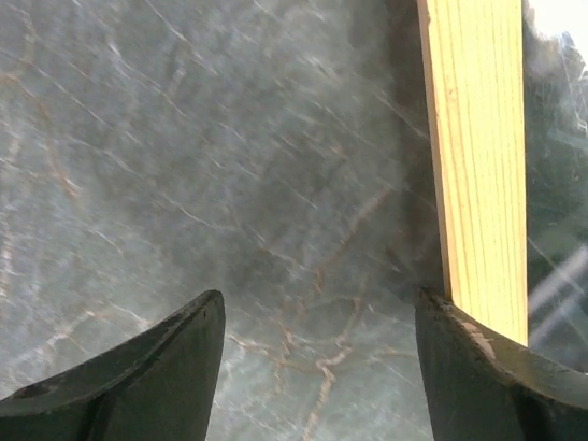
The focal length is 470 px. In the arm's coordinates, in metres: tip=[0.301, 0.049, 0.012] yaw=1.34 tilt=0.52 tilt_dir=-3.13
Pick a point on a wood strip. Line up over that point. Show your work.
Wood strip: at (470, 13)
Spot straight below the gripper: (320, 292)
Offset right in the image: about 0.039 m
Offset up in the image: about 0.083 m
Image right, in the arm's axes = (cos(yaw), sin(yaw)) = (cos(1.34), sin(1.34)) = (0.229, 0.973)
Image up, in the arm's axes = (-sin(yaw), cos(yaw)) = (-0.973, 0.229)
Move = offset right * image right + offset up * image up = 0.039 * (0.229, 0.973) + 0.083 * (-0.973, 0.229) = (-0.072, 0.057) m
Target = tip + move = (0.301, 0.049) + (-0.072, 0.057) = (0.229, 0.106) m
Length of the move = sqrt((-0.072)^2 + 0.057^2) = 0.092 m
Lined up already (within 0.02 m)? 0.092 >= 0.02, so no
